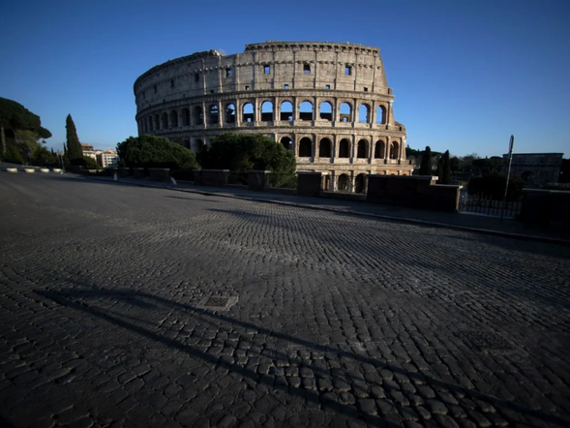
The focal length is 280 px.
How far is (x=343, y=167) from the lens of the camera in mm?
41120

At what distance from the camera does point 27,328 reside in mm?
2998

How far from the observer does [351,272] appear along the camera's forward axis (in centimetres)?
481

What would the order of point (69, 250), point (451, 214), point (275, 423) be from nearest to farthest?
1. point (275, 423)
2. point (69, 250)
3. point (451, 214)

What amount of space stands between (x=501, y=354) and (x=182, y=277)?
13.5 ft

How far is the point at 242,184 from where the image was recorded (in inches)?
869

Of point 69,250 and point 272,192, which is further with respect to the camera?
point 272,192

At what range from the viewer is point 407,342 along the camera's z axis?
2.89 m

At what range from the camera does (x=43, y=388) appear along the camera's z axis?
2237 mm

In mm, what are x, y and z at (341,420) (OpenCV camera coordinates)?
(399, 1460, 1988)

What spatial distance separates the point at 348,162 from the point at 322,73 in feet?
43.4

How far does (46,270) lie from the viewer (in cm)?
461

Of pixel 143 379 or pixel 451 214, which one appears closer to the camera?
pixel 143 379

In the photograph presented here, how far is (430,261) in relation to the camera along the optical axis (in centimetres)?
553

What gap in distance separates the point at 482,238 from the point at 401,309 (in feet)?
19.7

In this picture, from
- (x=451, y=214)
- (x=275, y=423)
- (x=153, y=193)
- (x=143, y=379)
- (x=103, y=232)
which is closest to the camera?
(x=275, y=423)

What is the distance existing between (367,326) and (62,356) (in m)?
2.99

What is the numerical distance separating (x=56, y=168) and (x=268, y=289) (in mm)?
58076

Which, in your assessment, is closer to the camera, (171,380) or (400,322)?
(171,380)

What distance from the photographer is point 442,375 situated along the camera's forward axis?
244 cm

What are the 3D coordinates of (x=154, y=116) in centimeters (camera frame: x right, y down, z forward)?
(-2322, -1735, 5094)

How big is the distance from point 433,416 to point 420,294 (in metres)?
2.18

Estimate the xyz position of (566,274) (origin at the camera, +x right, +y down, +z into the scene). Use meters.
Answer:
(5.15, 1.10, 5.04)
